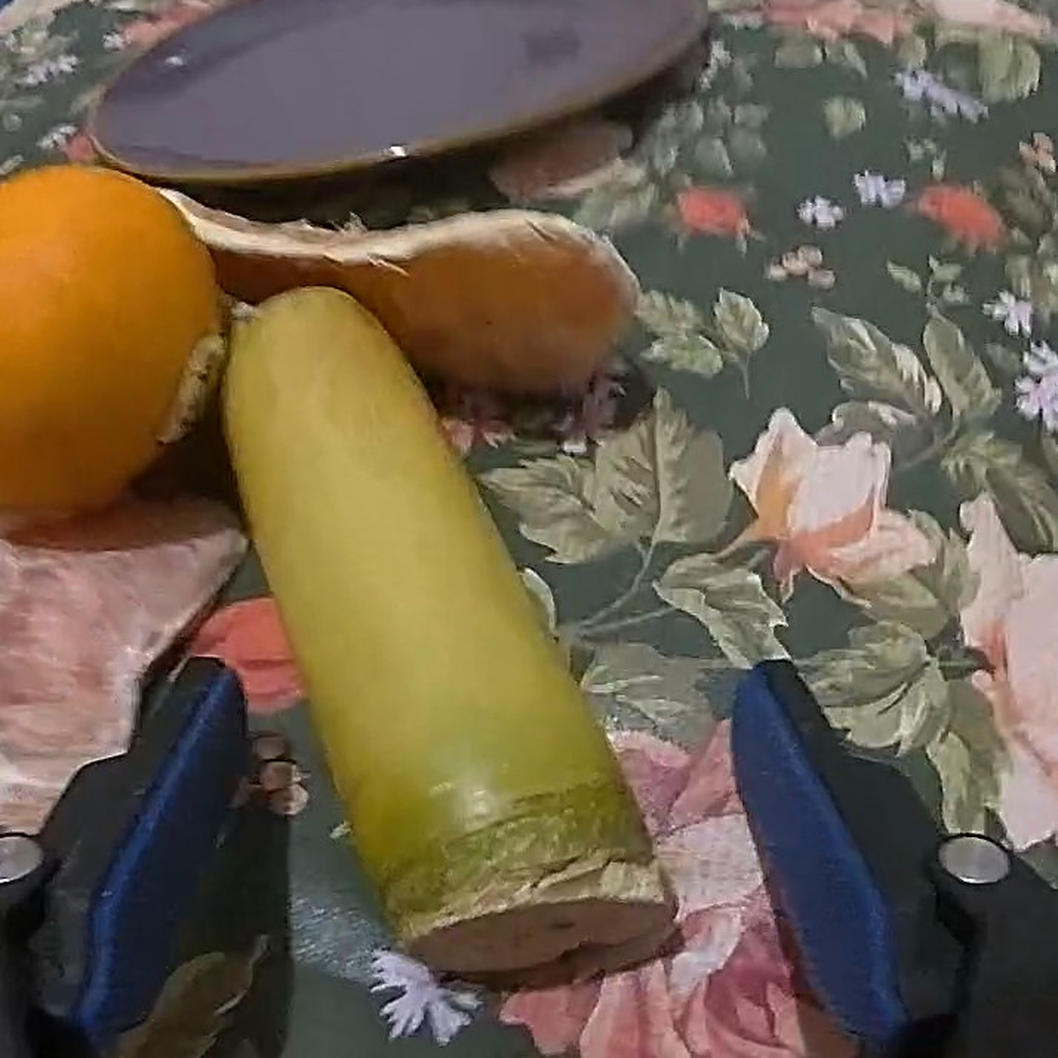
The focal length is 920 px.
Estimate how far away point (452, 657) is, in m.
0.104
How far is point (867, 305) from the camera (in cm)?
17.2
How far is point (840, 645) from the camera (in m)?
0.125
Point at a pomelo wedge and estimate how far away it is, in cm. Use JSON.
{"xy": [22, 660], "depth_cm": 12.5}
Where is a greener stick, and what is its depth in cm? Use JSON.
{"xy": [423, 615], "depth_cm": 10.8}
